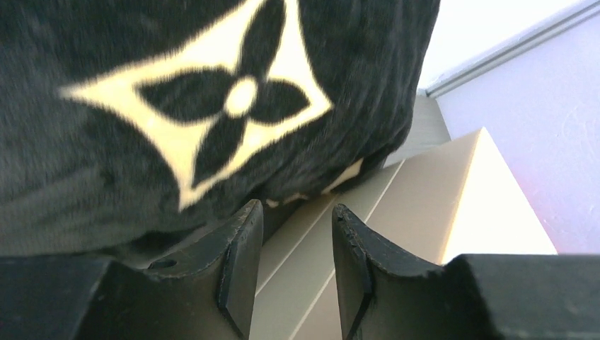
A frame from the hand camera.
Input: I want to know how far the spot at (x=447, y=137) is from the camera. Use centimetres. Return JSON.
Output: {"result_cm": 85.2}
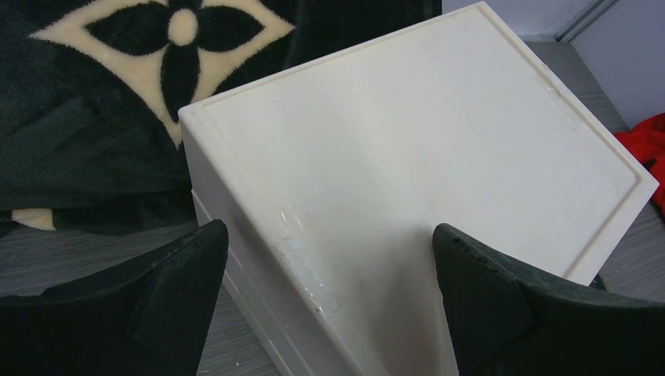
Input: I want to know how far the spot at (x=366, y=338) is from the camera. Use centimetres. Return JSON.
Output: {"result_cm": 12.2}
